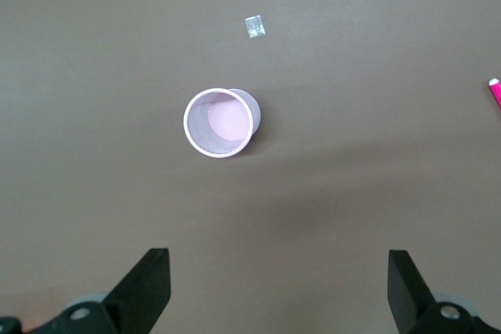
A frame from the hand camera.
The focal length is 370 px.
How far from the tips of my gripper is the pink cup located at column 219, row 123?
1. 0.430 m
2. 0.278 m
1.

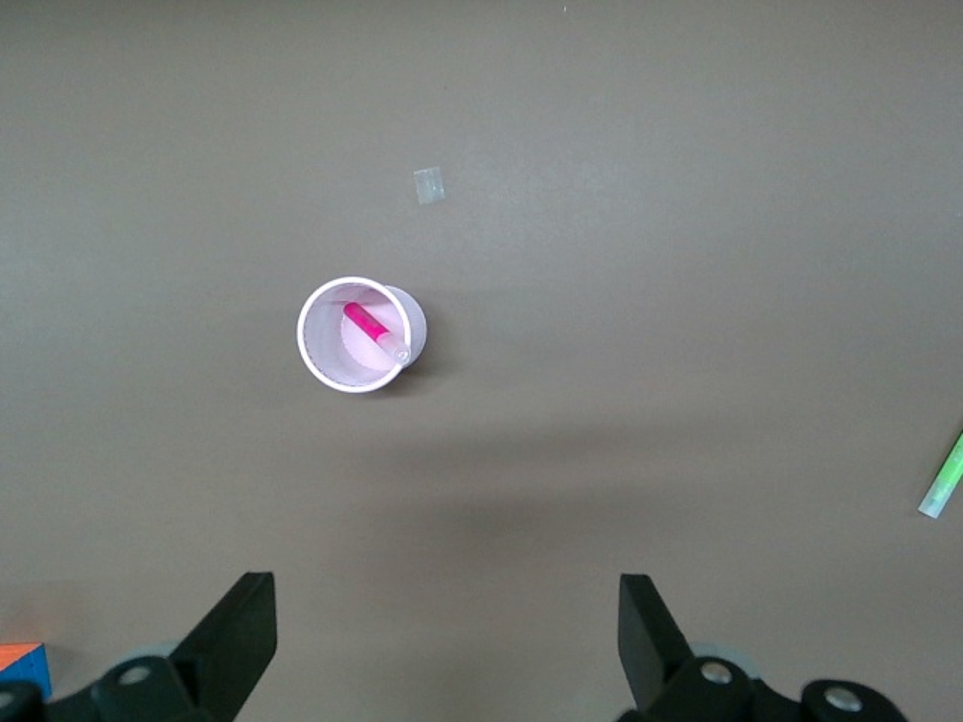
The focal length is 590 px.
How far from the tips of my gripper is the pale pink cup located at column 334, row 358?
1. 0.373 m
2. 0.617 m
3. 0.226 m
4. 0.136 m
1.

